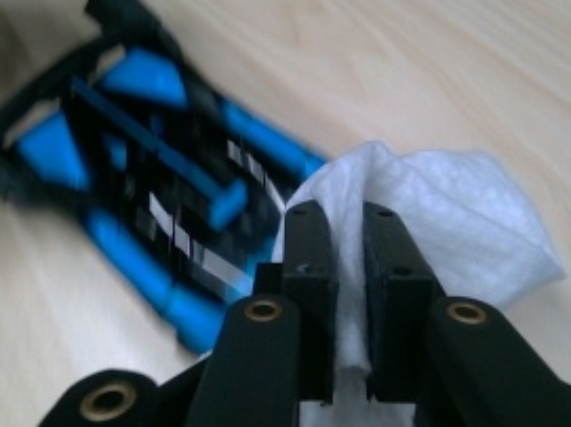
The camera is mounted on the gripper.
Compute the depth of the crumpled white wipe seen at 447,213 in camera coordinates. -> approx. 4.0in
What depth does the camera see the spot at 264,369 at? -> approx. 2.2in
How far back from the lens is the spot at 401,104? -> approx. 6.6in
camera to the spot at 363,314 distance pls -> approx. 3.2in
Measure the straight-line distance from the crumpled white wipe seen at 447,213 to the spot at 363,314. -> approx. 1.3in
